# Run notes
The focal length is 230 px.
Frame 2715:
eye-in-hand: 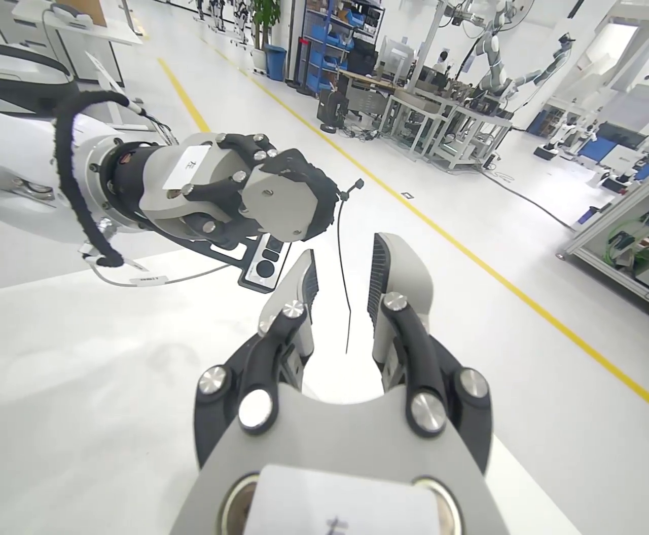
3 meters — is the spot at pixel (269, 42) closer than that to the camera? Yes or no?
No
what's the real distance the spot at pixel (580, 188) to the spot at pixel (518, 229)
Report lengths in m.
Around 3.30 meters
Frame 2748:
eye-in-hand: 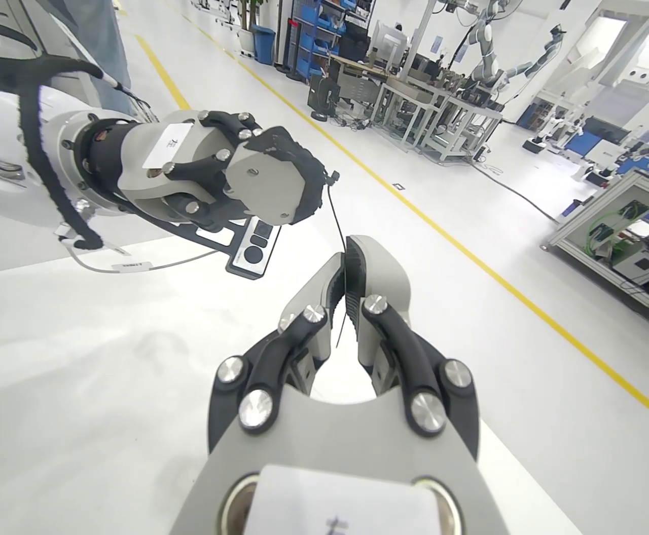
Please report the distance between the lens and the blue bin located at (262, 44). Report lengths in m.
Around 4.39 meters
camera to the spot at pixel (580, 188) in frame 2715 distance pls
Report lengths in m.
Around 4.47 meters
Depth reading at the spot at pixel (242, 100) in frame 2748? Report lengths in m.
Around 3.00 meters
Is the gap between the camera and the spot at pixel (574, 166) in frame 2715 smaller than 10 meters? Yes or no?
Yes
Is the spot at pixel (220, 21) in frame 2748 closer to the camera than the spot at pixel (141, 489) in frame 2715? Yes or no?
No
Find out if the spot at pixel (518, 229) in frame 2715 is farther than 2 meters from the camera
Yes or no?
Yes
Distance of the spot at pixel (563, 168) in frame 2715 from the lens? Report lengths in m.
Around 5.16 meters
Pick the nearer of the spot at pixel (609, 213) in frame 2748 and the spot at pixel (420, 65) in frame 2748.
The spot at pixel (609, 213) in frame 2748
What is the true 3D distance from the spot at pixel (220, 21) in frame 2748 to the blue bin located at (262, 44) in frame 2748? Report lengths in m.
Around 2.40 meters
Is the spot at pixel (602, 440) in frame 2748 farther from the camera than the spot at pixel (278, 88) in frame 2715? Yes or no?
No
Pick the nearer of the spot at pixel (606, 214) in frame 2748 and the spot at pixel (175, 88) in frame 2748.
The spot at pixel (606, 214) in frame 2748
